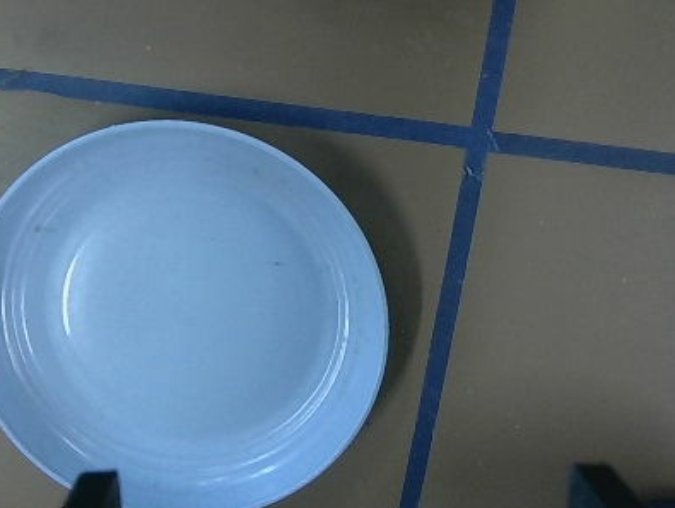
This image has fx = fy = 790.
**Question:** When you look at this picture and think about how far things are from the camera, which would you say is nearer, the point at [64, 490] or the point at [200, 166]?
**Answer:** point at [200, 166]

**Question:** What's the as-the-crow-flies distance from the point at [335, 296] to the point at [200, 166]? Measure in cm.
**Answer:** 8.9

**Question:** What distance is the point at [614, 47] from the camera at? Measure in cm.
**Answer:** 35.6

**Question:** Please report the distance between the lens and the point at [467, 76]. Measure in cm.
**Answer:** 35.9

**Question:** What's the camera depth reading for the point at [335, 296]? Measure in cm.
**Answer:** 38.2

**Question:** Depth estimate for the point at [2, 135], please. Measure in cm.
**Answer:** 36.3

